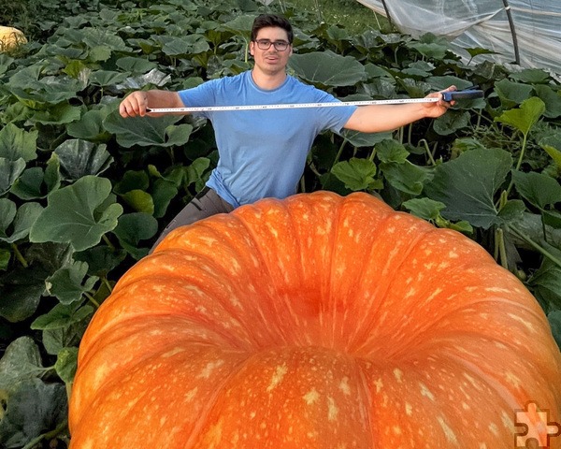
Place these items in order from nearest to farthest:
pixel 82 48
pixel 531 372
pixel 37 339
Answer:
pixel 531 372, pixel 37 339, pixel 82 48

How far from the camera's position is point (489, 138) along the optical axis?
106 inches

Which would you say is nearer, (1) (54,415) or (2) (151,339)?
(2) (151,339)

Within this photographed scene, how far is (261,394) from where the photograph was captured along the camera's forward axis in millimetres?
960

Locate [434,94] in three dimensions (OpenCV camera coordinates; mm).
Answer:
(506, -426, 1688)

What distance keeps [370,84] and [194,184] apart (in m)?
1.20

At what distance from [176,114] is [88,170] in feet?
1.42

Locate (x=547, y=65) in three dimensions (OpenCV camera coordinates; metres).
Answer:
(2.66, -1.59, 5.11)

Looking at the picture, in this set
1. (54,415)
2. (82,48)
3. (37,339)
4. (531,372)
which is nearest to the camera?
(531,372)

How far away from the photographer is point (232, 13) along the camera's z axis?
6.04 m

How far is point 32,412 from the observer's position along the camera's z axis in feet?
4.60

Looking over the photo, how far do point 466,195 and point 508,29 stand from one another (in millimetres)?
4331

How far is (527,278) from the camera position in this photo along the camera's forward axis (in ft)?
6.08

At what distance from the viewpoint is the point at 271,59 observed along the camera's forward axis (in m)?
1.86

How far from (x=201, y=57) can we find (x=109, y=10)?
340 centimetres

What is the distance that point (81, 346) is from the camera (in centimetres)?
134

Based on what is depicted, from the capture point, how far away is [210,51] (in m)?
3.82

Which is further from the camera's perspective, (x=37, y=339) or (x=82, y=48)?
(x=82, y=48)

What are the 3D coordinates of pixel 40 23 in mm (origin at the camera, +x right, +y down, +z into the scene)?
(-3008, -2516, 6434)

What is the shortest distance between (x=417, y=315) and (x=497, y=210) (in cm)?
79

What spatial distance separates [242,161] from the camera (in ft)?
6.57

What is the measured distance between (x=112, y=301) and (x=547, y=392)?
104 cm

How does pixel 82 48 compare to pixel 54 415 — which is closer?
pixel 54 415
